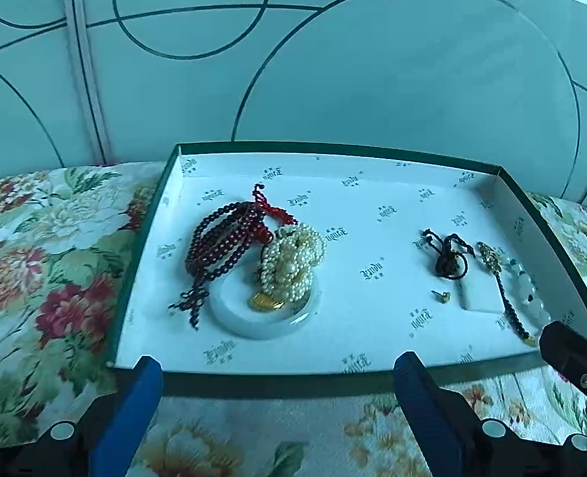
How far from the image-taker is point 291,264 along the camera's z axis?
205 mm

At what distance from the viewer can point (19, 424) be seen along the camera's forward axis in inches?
5.05

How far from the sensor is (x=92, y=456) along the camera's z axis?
0.057m

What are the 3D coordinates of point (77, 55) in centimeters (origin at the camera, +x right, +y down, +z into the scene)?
(-21.8, -19.7, 26.5)

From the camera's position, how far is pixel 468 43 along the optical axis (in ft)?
0.924

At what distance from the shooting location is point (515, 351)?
7.65 inches

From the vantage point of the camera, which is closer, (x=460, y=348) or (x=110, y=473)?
(x=110, y=473)

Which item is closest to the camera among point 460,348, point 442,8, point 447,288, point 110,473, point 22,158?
point 110,473

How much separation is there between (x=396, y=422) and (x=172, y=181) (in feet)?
0.784

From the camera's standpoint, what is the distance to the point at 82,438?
6.2cm

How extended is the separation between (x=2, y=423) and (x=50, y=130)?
334 mm

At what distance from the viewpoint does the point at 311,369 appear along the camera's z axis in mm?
180

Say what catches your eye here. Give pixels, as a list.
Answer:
- pearl strand (292, 260)

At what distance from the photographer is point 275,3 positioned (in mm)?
262

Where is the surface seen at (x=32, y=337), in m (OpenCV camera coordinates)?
(-0.174, 0.062, 0.171)

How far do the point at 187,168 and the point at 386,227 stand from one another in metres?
0.181

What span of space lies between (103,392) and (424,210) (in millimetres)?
288

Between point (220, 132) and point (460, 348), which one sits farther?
point (220, 132)
